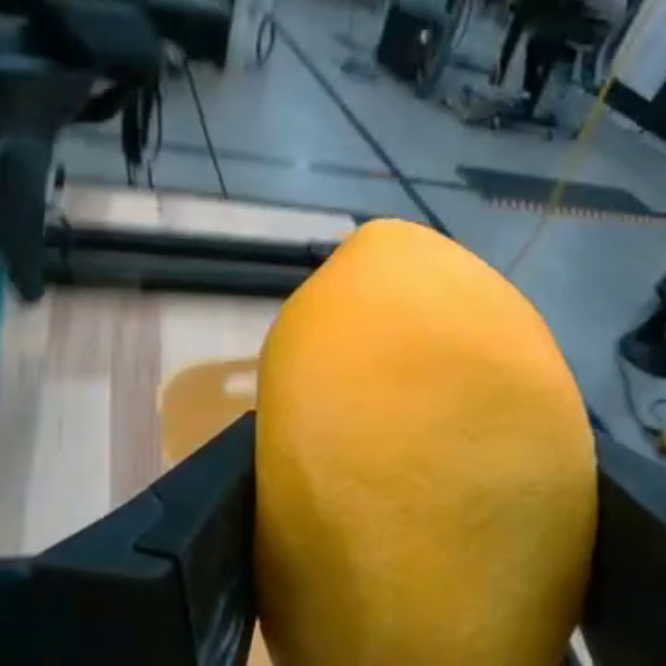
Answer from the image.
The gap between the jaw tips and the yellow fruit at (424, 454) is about 3.3 centimetres.
